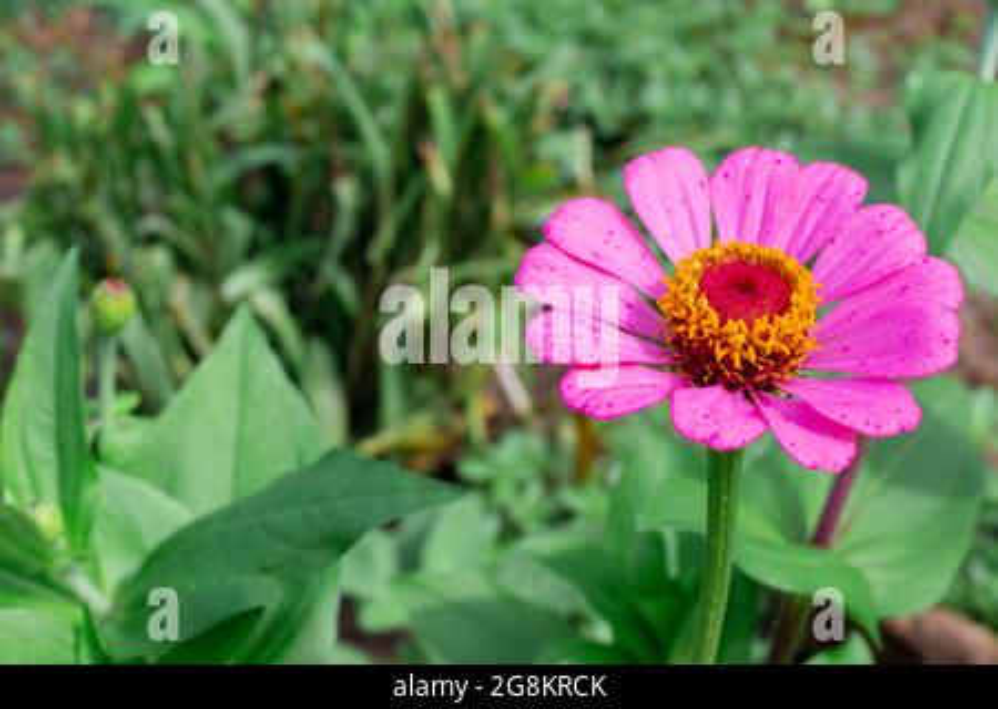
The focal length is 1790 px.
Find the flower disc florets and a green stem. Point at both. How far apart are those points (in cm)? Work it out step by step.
Flower disc florets: at (739, 315), depth ≈ 26.6 cm
Green stem: at (717, 552), depth ≈ 26.4 cm
Gap across the image ≈ 3.5 cm
Depth gap = 26.6 - 26.4 = 0.2 cm
Distance = √(gap across the image² + depth gap²) = √(3.5² + 0.2²) = 3.5 cm
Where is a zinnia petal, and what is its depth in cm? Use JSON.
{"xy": [894, 344], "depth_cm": 25.4}
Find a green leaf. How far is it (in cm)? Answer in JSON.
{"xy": [265, 543], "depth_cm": 27.9}
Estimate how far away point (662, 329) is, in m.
0.275
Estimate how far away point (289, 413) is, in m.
0.324
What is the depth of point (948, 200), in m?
0.293
